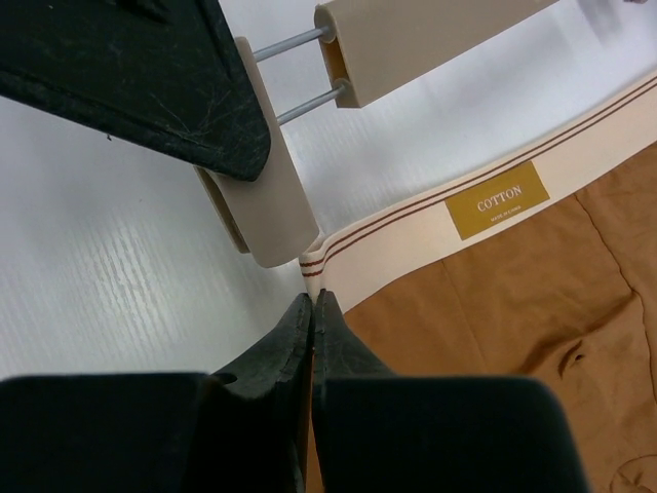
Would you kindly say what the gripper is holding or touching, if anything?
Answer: The gripper's dark tips are pinching the corner of a brown garment at its waistband.
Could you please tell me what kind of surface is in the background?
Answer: A plain, pale, smooth surface
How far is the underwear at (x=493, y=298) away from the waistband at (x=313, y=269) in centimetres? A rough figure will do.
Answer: 9 cm.
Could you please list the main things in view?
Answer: Brown garment, beige and metal hanger-like device, dark object at upper left, black gripper
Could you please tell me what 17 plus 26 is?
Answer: 43
